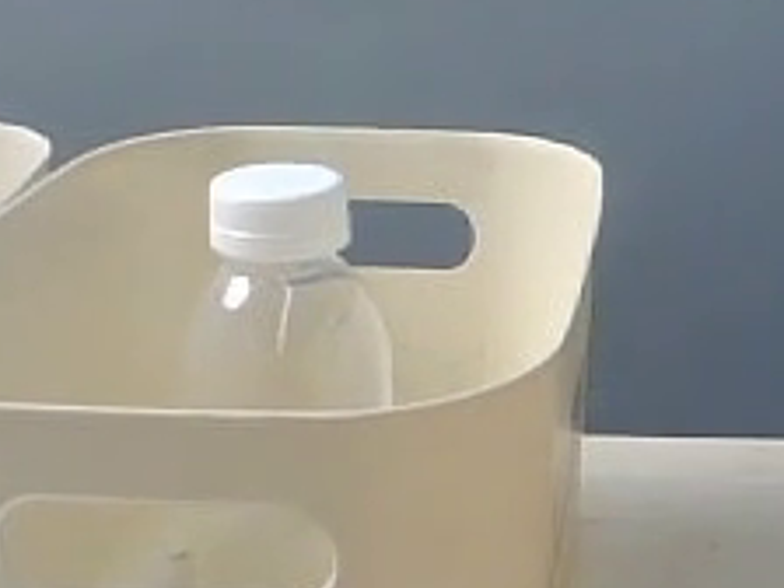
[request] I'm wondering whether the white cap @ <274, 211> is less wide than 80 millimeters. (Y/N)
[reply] Y
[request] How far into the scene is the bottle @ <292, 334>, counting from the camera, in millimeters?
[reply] 500 millimeters
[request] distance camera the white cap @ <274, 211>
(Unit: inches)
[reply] 19.1 inches
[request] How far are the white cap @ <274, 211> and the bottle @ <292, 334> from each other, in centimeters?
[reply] 3.8 centimeters
